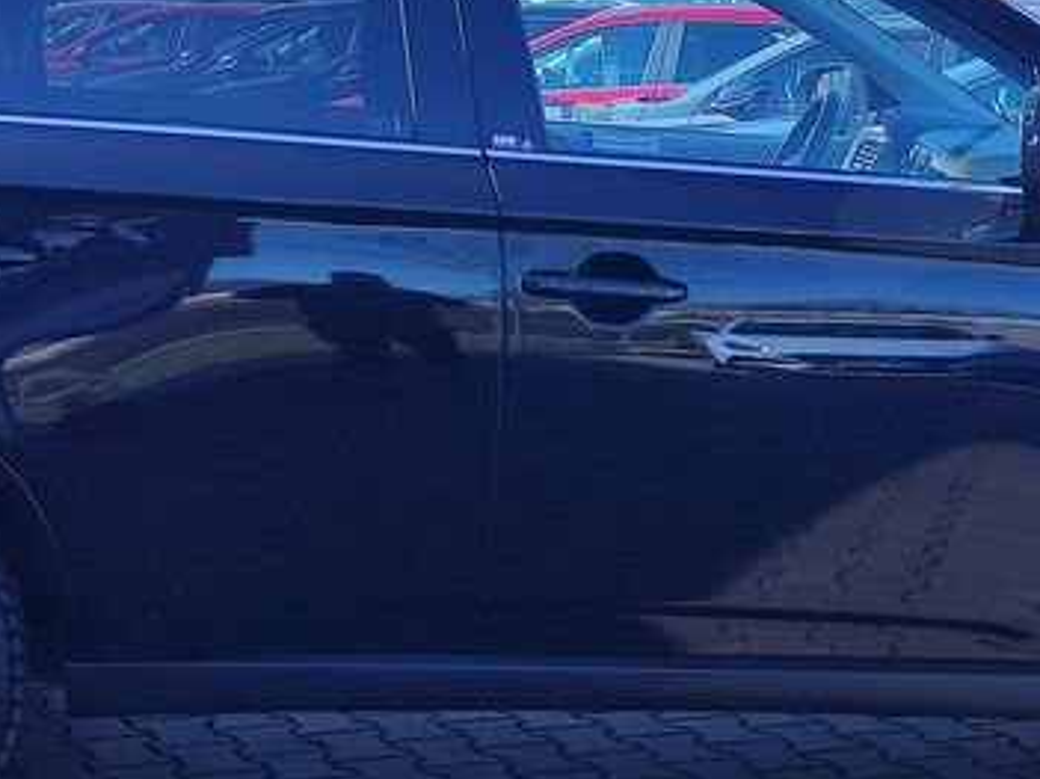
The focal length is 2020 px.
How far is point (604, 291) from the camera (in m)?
2.96
